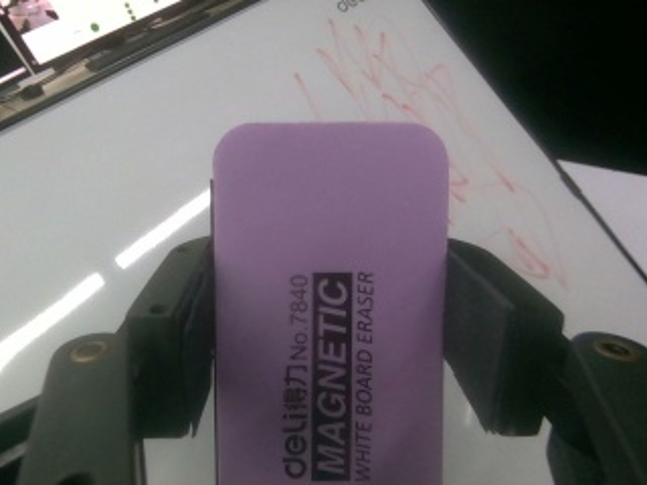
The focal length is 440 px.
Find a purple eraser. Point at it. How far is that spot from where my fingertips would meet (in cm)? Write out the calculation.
Where the fingertips would meet: pixel (320, 271), depth: about 11.4 cm
Purple eraser: pixel (328, 237), depth: about 8.7 cm
Forward = object depth - fingertip depth = 8.7 - 11.4 = -2.7 cm
Right of the fingertips: about -0.1 cm
Down from the fingertips: about -0.9 cm
Total distance = sqrt(forward^2 + right^2 + down^2) = sqrt((-2.7)^2 + (-0.1)^2 + (-0.9)^2) = 2.8 cm
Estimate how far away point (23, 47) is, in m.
1.380
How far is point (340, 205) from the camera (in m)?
0.086
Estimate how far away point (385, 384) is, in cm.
8.5
